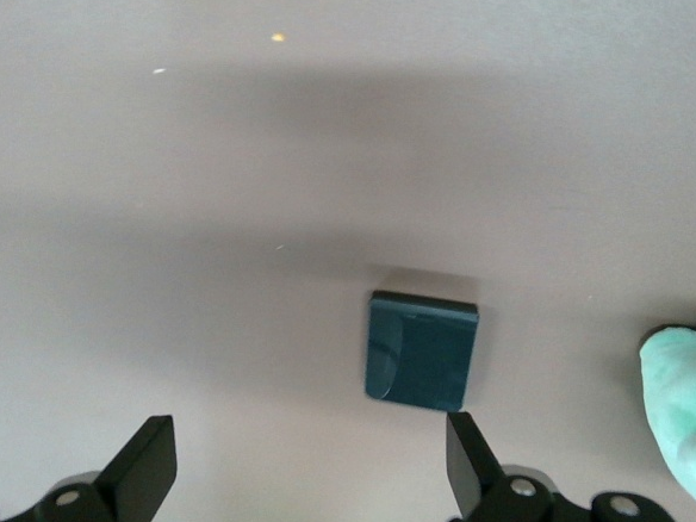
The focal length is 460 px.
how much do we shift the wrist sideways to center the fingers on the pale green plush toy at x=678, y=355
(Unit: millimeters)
Right 202 mm
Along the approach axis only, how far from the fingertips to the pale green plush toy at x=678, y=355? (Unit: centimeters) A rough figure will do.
9 cm
